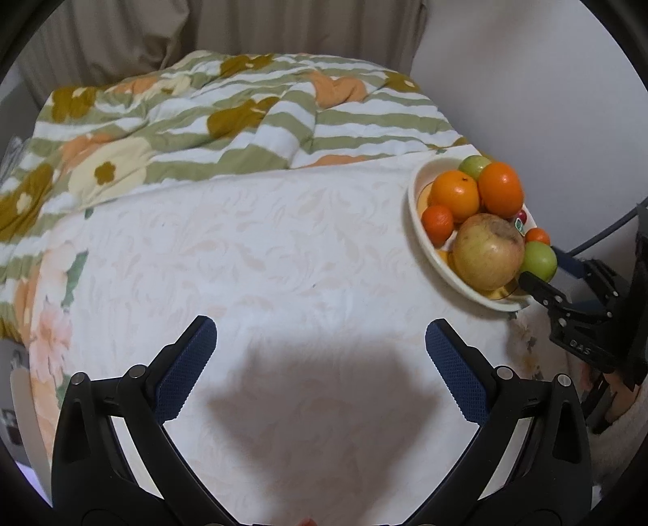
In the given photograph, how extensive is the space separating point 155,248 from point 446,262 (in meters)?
0.281

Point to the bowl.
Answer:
(417, 215)

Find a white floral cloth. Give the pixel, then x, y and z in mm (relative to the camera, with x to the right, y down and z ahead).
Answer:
(263,263), at (-49, 13, 208)

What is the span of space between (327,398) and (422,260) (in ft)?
0.501

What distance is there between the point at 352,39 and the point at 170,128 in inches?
40.92

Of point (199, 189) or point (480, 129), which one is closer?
point (199, 189)

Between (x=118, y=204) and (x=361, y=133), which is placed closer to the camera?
(x=118, y=204)

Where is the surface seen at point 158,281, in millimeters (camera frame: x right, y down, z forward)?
(-145, 30, 185)

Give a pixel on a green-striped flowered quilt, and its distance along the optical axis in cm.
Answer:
(227, 105), 60.1 cm

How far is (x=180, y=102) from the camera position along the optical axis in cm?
55.8

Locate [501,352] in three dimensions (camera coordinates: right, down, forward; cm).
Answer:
(18.2, 10.6, 18.8)

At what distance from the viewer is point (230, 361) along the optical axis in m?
0.165

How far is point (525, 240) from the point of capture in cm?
21.0

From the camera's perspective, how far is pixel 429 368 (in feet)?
0.584

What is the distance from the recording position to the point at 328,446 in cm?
14.1

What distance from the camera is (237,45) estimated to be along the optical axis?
2.835 ft

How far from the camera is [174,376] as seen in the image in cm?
6.6

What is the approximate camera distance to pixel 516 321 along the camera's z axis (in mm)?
205

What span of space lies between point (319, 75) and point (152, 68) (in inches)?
33.72

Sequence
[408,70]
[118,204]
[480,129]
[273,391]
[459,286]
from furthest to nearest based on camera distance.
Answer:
[408,70] → [480,129] → [118,204] → [459,286] → [273,391]
